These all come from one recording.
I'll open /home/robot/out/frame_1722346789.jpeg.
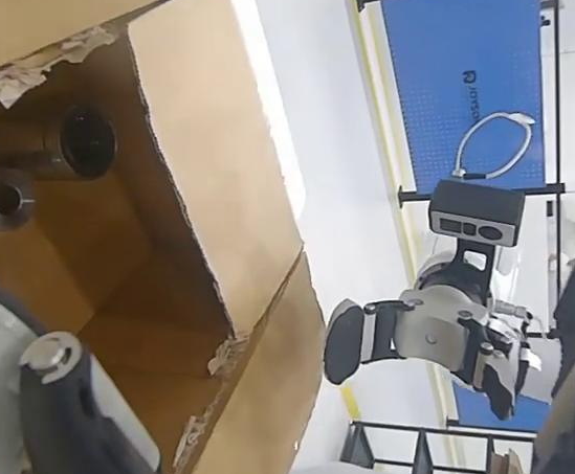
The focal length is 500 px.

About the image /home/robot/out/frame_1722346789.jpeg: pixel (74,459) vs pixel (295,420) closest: Pixel (74,459)
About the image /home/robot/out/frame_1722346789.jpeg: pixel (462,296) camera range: 39.7 centimeters
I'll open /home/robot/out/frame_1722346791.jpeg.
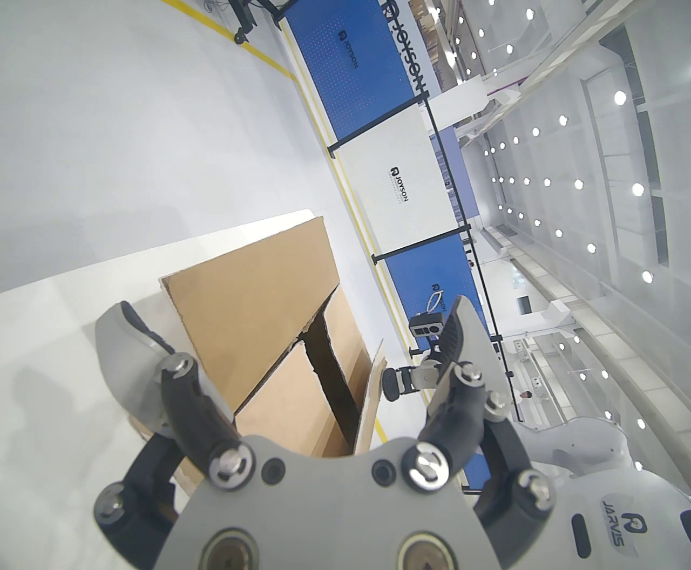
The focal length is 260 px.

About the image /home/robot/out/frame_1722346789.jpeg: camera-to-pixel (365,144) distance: 309.6 centimeters
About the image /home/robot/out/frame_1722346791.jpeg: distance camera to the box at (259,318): 24.4 centimeters
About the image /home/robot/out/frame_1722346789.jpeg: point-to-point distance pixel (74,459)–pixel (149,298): 36.6 centimeters
